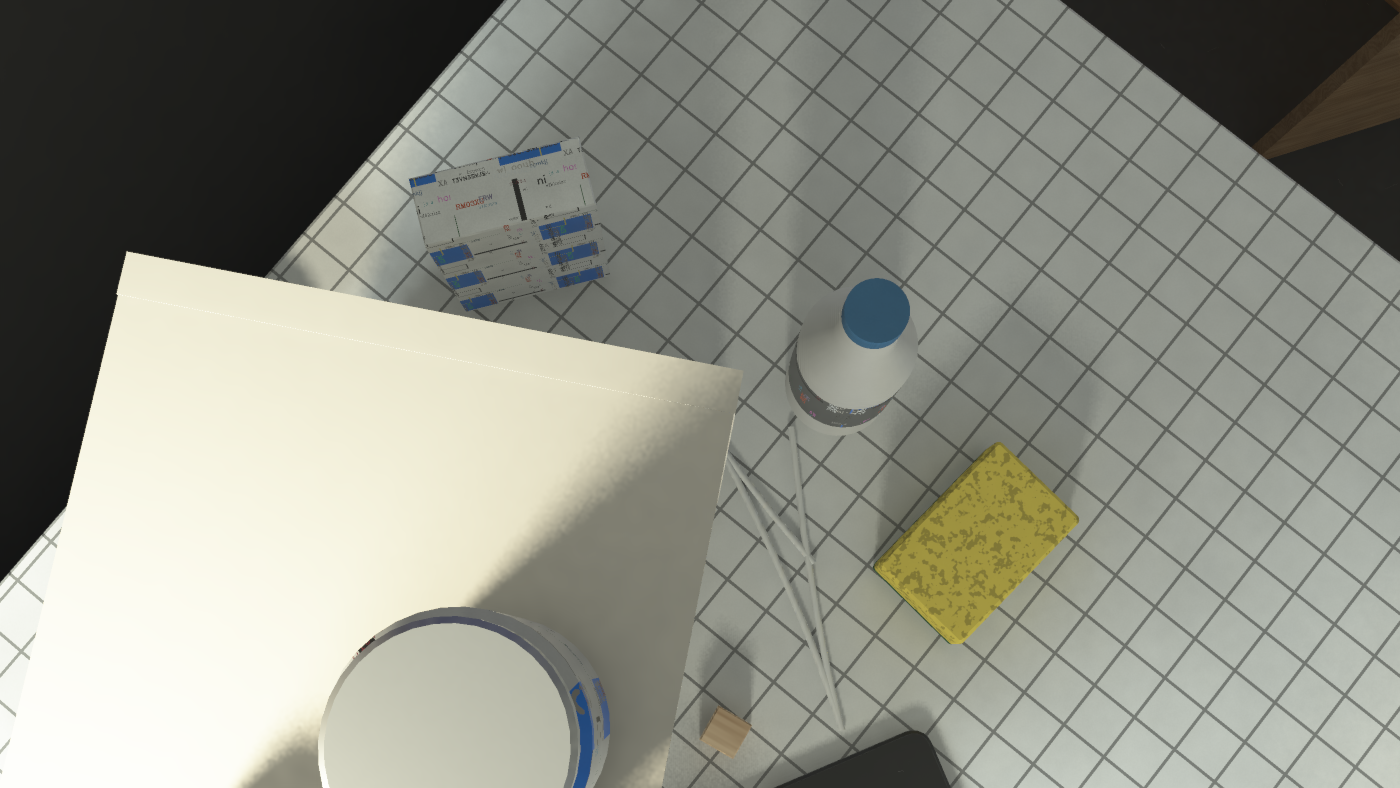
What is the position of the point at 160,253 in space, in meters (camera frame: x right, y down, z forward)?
(-0.456, -0.119, 1.594)

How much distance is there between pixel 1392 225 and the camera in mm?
1910

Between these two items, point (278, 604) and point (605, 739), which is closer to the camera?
point (605, 739)

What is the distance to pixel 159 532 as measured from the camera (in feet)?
2.220

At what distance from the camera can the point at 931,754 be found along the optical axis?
104.8cm

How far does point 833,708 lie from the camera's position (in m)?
1.056

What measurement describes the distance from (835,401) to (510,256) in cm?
18.6

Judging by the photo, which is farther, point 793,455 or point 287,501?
point 793,455

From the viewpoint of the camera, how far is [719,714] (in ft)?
3.404

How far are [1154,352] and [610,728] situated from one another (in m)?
0.533

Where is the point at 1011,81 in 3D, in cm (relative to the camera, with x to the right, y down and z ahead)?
(18.3, -18.4, 111.1)

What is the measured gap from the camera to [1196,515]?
1076 mm

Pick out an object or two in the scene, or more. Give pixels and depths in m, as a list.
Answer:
- sponge (976, 543): 1.037 m
- cube (725, 732): 1.036 m

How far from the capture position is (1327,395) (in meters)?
1.086

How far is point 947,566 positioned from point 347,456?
447mm

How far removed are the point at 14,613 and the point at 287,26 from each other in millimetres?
602

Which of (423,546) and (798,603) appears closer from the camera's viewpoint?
(423,546)

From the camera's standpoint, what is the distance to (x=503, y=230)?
0.925 metres
